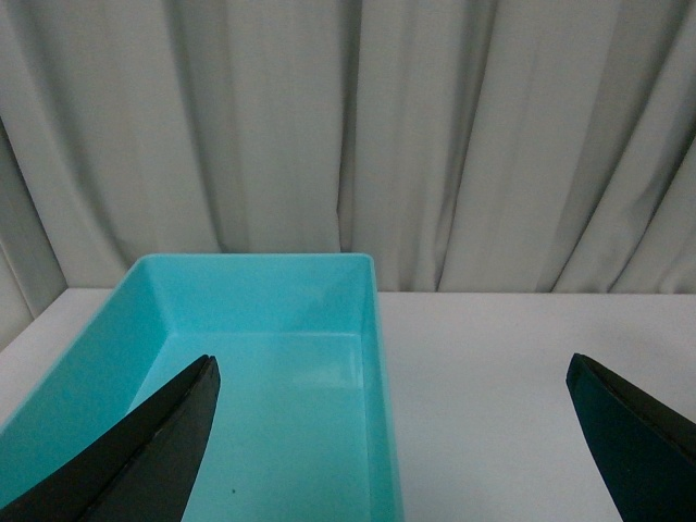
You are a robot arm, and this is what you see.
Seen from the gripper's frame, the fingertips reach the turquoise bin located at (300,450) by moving 4.8 centimetres to the left, 24.8 centimetres down and 16.2 centimetres forward.
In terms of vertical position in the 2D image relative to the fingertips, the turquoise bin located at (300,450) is further down.
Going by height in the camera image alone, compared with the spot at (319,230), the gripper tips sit lower.
